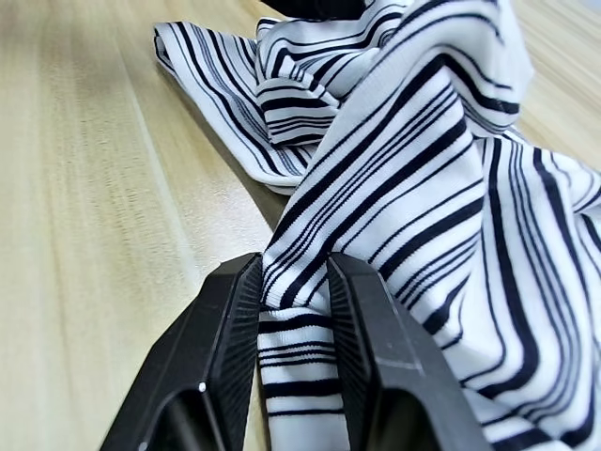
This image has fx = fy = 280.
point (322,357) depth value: 8.8 cm
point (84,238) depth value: 11.0 cm
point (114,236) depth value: 11.2 cm
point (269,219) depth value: 12.6 cm
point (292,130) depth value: 14.3 cm
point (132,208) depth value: 12.0 cm
